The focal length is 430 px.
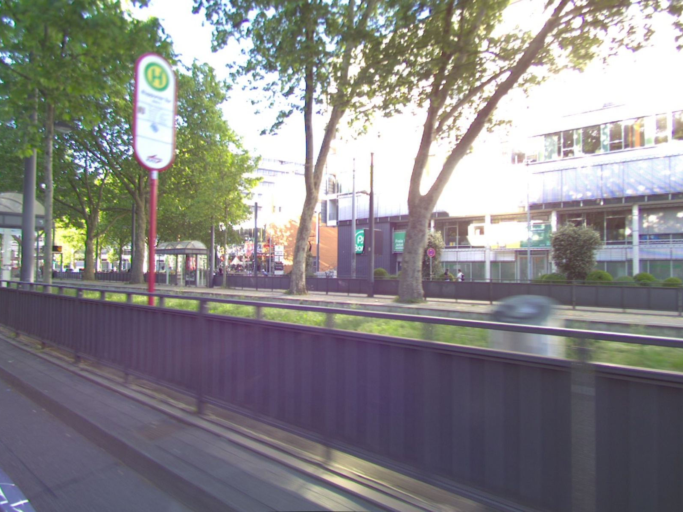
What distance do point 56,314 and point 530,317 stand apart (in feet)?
34.7

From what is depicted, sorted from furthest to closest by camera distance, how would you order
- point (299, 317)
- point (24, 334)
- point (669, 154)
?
point (669, 154), point (299, 317), point (24, 334)

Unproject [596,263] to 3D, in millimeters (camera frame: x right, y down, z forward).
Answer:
(16173, 449, 27886)

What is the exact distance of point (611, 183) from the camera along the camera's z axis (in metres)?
33.5

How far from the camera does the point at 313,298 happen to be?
1796cm

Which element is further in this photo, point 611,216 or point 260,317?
point 611,216

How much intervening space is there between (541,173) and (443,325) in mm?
30152

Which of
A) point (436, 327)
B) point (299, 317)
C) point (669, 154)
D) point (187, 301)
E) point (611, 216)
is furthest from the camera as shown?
point (611, 216)

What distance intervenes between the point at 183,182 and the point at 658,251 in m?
36.5

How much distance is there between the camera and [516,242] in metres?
38.6

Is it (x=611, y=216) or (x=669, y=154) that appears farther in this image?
(x=611, y=216)

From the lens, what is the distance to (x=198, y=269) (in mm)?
28568

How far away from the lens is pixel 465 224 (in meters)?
48.1

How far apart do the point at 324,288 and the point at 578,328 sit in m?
13.5

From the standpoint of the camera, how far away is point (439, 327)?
11.1m

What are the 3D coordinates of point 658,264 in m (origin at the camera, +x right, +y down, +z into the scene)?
(23.77, 0.65, 33.20)

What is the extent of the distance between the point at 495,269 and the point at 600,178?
11.3 meters

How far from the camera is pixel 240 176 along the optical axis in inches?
1012

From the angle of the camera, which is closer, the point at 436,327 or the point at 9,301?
the point at 9,301

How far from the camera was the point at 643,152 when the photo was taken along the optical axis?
3253 centimetres

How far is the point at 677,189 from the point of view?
3115 centimetres

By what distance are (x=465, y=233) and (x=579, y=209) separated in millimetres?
13590

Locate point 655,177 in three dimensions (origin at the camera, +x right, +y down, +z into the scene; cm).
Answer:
(2269, -551, 3190)
